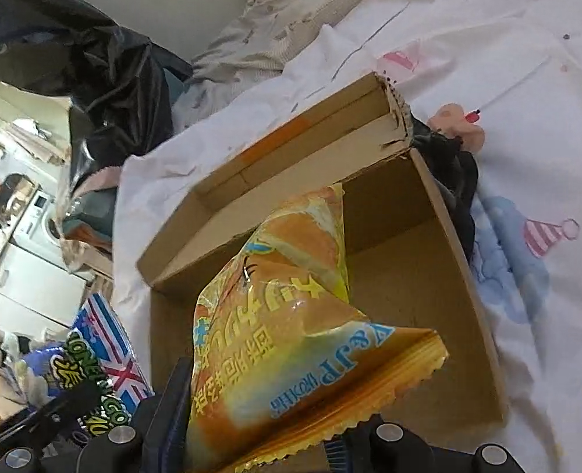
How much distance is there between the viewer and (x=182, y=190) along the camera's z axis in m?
0.670

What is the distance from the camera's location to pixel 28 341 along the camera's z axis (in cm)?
189.2

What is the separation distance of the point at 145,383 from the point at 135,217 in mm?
484

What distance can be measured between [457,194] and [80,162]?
80.2 cm

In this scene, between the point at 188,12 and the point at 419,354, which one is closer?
the point at 419,354

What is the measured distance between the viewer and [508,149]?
29.9 centimetres

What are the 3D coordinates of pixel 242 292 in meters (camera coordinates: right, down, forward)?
(-0.013, 0.015, 0.095)

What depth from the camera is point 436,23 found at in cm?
47.4

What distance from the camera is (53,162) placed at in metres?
2.695

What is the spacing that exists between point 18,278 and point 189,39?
209.5 centimetres

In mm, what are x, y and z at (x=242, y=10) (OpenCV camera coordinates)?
(-180, -998, 1337)

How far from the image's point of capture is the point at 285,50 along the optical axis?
802 mm

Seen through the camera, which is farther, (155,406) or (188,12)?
(188,12)

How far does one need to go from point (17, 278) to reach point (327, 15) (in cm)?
264.3

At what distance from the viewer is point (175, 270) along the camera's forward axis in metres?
0.331

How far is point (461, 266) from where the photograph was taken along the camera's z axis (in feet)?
0.603

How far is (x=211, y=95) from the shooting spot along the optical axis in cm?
92.0

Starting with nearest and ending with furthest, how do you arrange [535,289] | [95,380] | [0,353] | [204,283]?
[95,380]
[535,289]
[204,283]
[0,353]

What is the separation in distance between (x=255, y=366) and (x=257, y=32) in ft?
4.164

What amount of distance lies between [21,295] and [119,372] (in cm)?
264.8

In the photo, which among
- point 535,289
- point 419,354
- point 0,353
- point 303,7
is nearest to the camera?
point 419,354

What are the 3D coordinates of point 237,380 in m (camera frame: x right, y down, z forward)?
(-0.012, 0.034, 0.079)

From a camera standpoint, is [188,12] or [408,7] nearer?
[408,7]
